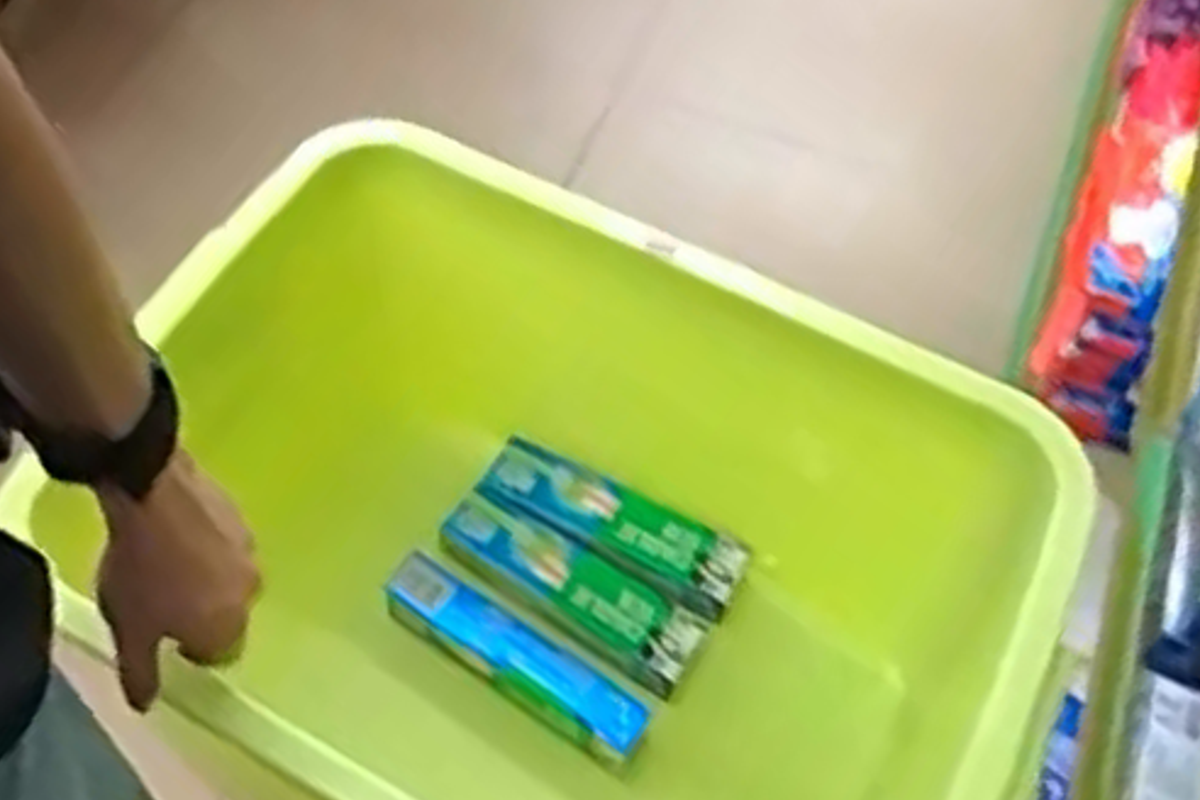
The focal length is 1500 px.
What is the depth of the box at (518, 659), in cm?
96.9
